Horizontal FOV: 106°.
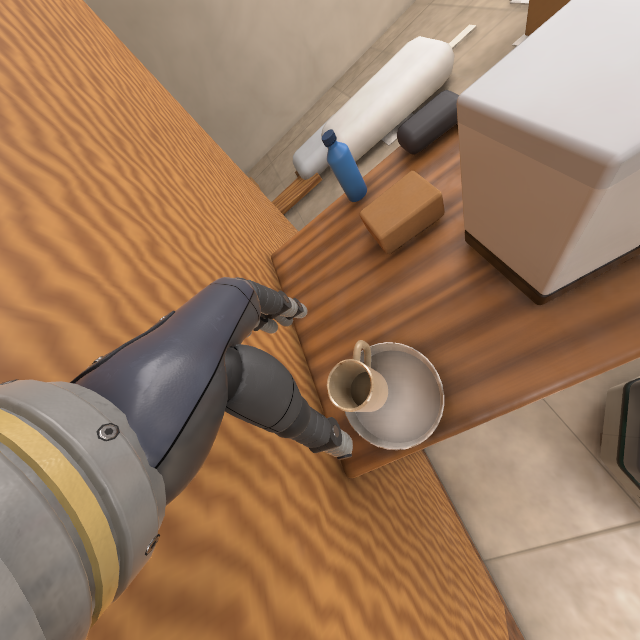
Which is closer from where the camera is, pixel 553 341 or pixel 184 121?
pixel 553 341

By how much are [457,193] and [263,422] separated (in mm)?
545

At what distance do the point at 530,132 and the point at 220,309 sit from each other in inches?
10.47

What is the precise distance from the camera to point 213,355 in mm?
84

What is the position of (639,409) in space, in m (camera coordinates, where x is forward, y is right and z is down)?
(0.566, 0.761, 0.213)

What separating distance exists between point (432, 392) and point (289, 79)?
3043 mm

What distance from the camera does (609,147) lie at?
0.15 metres

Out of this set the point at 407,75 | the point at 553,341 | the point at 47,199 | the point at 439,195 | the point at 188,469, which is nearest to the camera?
the point at 188,469

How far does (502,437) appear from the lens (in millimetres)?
843

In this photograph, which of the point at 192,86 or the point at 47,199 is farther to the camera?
the point at 192,86

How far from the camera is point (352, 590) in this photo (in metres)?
0.28

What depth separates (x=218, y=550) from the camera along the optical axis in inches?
7.66

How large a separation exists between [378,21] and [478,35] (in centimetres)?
110.5

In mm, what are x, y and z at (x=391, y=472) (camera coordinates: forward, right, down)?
(564, 170, 362)

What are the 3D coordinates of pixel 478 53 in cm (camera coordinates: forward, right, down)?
(151.1, 100.8, -169.5)

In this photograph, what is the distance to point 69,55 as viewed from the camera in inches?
17.02

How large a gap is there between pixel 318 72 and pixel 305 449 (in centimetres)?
317.3

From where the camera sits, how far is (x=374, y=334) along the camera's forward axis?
45.2 centimetres

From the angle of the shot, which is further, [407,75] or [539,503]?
[407,75]

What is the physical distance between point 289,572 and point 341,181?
2.145ft

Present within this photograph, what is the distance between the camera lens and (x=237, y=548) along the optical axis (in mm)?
207

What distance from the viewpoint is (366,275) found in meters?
0.51

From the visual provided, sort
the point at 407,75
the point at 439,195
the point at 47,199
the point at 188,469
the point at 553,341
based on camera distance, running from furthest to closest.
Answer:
the point at 407,75 → the point at 439,195 → the point at 553,341 → the point at 47,199 → the point at 188,469
